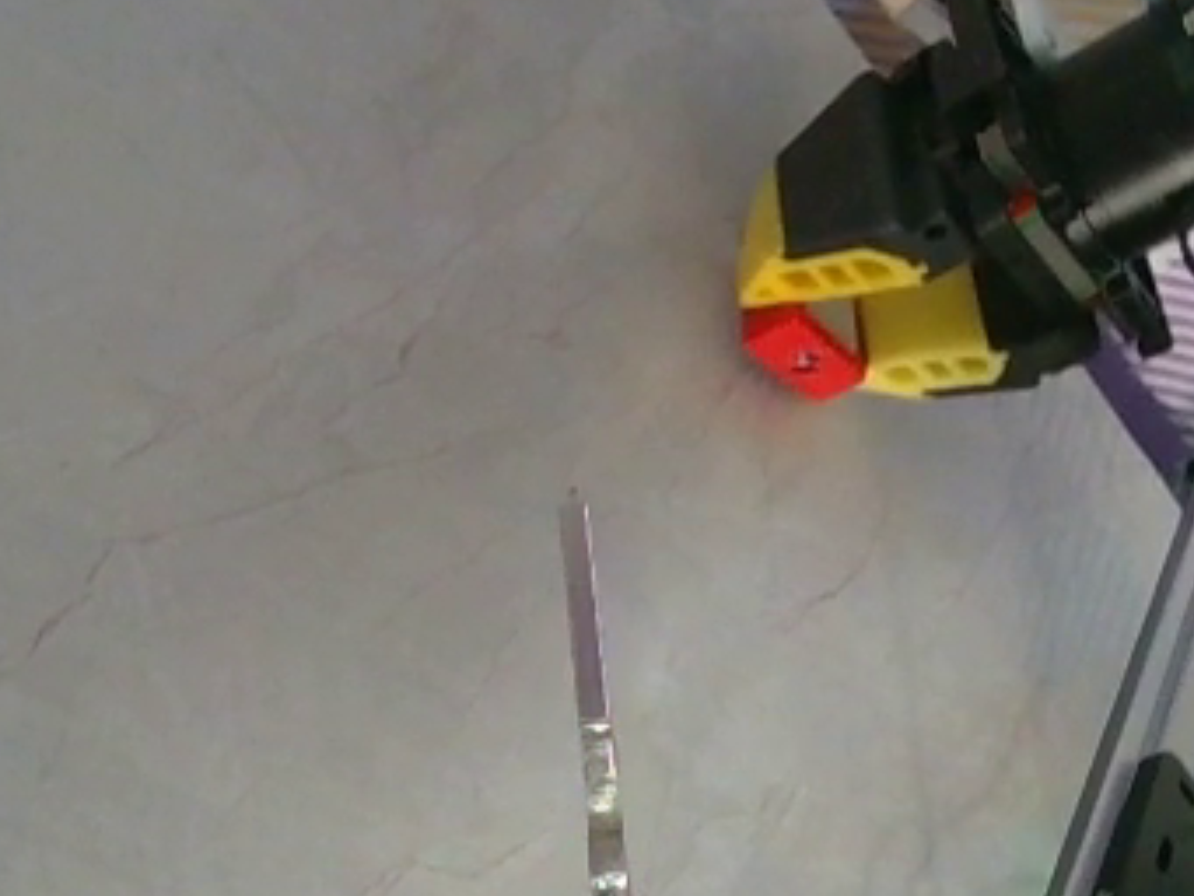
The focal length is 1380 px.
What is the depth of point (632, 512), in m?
0.36
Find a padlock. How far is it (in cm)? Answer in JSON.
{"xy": [800, 355], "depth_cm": 41.0}
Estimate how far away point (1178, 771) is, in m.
0.48
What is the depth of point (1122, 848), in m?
0.45
